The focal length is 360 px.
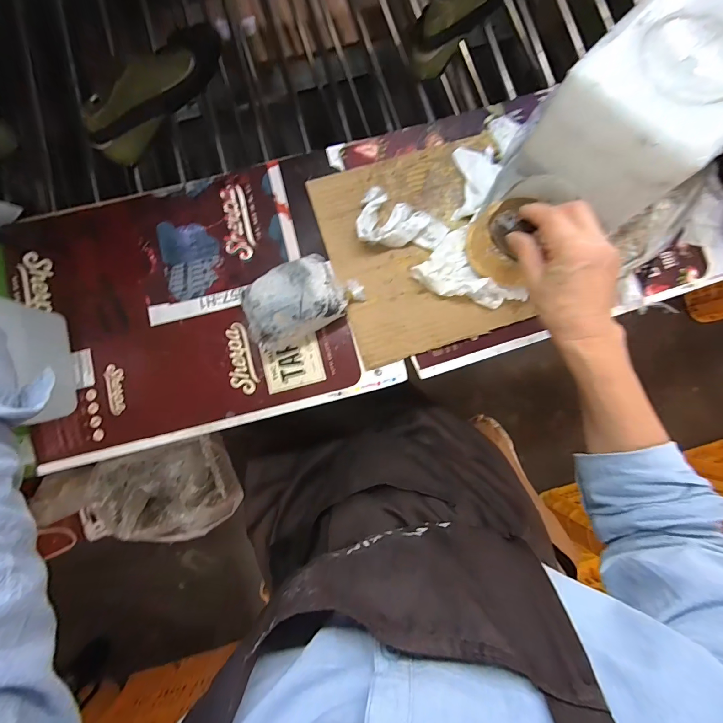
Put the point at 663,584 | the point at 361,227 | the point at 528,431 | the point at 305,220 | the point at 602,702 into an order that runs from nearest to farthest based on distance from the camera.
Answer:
the point at 602,702 → the point at 663,584 → the point at 361,227 → the point at 305,220 → the point at 528,431

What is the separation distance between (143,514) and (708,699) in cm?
117.1

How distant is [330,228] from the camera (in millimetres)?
445

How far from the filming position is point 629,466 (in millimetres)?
312

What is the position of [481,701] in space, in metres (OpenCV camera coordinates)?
(0.053, 0.151, 0.165)

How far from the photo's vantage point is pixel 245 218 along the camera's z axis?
464 mm

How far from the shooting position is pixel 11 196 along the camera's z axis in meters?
0.540

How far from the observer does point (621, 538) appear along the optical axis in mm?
323

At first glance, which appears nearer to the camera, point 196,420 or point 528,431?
point 196,420

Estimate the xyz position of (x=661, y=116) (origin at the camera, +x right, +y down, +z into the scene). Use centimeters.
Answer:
(24.0, -19.7, 28.5)

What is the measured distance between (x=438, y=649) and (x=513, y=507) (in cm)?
27.3

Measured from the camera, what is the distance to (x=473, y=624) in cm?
18.9

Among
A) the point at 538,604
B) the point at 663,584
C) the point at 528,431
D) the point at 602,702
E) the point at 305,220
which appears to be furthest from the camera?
the point at 528,431

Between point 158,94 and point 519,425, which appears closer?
point 158,94

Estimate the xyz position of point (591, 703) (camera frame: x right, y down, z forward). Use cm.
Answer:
(9.7, 14.4, 15.8)

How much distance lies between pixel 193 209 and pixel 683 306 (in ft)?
5.569

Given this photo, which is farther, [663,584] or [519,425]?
[519,425]

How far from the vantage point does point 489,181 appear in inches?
17.43

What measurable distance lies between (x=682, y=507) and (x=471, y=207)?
0.362 metres

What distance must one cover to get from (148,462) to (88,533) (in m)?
0.449

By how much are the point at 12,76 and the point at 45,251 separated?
31.1cm

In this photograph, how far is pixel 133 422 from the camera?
441 mm

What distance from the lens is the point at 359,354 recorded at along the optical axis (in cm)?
43.8
